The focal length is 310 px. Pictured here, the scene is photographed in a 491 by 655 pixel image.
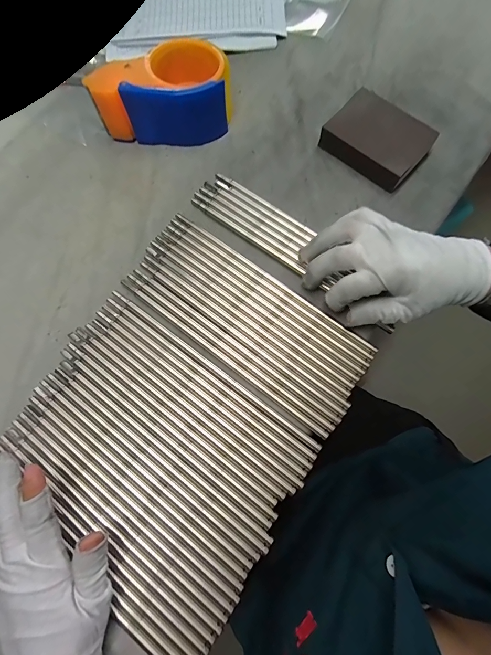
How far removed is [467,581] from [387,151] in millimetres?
337

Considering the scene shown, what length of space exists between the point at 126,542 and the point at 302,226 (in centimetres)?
31.8

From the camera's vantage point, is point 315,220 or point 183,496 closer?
point 183,496

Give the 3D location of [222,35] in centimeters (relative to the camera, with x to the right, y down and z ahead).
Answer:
(-2.9, -35.7, 38.3)

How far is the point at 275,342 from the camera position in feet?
0.934

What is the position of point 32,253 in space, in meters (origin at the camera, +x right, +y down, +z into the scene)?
(-0.220, -0.076, 0.324)

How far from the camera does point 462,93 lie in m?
0.353

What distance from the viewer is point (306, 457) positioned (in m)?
0.260

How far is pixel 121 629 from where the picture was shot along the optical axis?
0.237 metres

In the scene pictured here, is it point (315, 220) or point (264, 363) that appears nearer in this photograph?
point (264, 363)

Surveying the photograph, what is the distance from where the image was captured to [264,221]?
0.317 m

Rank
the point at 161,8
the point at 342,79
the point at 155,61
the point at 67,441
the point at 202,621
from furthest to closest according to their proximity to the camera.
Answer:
the point at 161,8 > the point at 342,79 > the point at 155,61 > the point at 67,441 > the point at 202,621

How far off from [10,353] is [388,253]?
1.142 ft

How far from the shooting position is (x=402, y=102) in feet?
1.158

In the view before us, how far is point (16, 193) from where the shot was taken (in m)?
0.345

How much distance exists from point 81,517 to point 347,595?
0.683ft

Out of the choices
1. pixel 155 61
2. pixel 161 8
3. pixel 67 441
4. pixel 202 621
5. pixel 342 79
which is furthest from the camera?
pixel 161 8

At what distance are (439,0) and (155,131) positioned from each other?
400 millimetres

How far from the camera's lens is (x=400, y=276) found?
0.238 metres

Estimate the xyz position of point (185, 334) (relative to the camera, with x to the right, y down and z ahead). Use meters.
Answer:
(-0.056, 0.006, 0.292)

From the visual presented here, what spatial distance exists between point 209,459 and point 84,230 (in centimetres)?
26.2

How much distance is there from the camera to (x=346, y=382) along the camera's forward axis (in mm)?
273

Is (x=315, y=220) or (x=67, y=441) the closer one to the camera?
(x=67, y=441)
